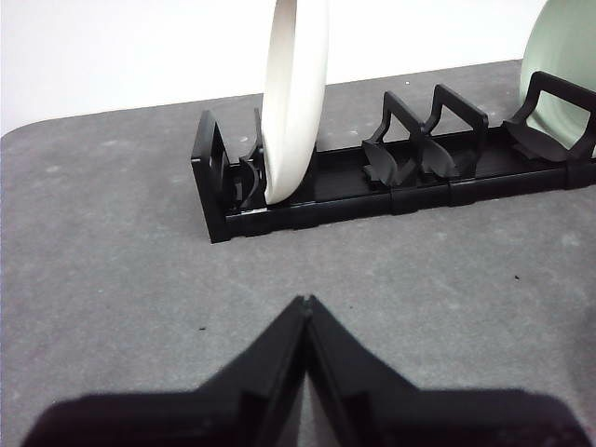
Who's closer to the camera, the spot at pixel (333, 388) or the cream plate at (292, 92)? The spot at pixel (333, 388).
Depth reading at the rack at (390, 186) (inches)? 14.8 inches.
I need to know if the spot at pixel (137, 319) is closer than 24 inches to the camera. Yes.
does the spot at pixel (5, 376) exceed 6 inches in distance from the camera Yes.
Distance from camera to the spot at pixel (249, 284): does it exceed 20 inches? No.
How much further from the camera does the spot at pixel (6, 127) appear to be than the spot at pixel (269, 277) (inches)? 14.3 inches.
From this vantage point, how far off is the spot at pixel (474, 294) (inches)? 11.1 inches.
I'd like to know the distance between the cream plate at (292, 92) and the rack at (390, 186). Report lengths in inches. 5.9 inches.
